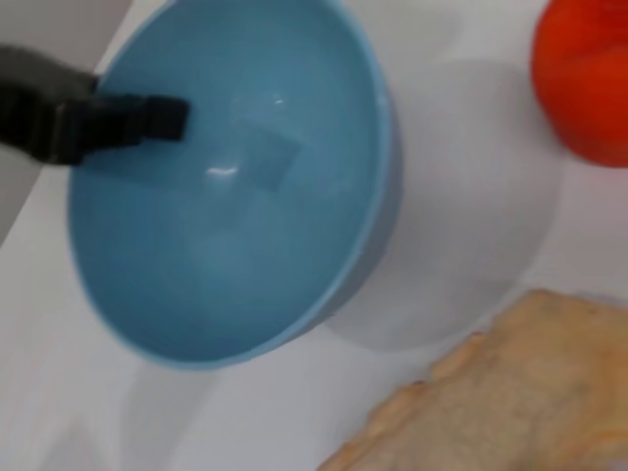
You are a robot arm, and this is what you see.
The surface at (53, 278) is how far from the camera? No need to be exact.
Answer:
49 cm
Of the two, the surface at (234, 154) and the surface at (56, 257), which is closest to the camera?
Answer:
The surface at (234, 154)
Can you tell me whether the surface at (396, 386) or the bowl at (236, 187) is closer to the camera?
Answer:
The surface at (396, 386)
What distance separates the surface at (44, 340) from the camera? No need to be exact.
Answer:
46 cm
depth of the surface at (165, 75)
No need to be exact.
Answer:
29 cm
